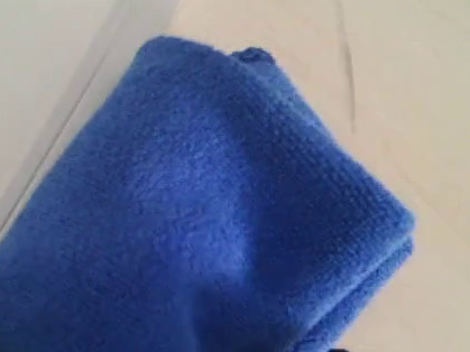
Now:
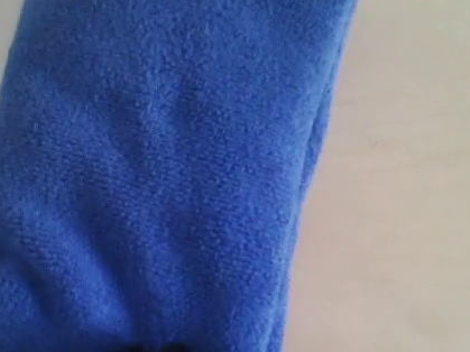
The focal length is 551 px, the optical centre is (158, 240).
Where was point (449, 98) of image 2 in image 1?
out of view
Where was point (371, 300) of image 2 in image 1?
out of view
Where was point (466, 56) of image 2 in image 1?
out of view
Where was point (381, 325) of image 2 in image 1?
out of view
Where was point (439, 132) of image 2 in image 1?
out of view
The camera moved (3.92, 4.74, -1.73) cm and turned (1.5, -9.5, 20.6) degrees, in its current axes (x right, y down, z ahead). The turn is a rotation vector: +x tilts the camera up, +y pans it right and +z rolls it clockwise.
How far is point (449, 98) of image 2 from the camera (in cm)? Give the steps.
In image 1: out of view, so can't triangulate
Depth by eye ≈ 16.3 cm
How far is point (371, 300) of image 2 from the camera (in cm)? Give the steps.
In image 1: out of view, so can't triangulate
Depth by eye ≈ 15.5 cm
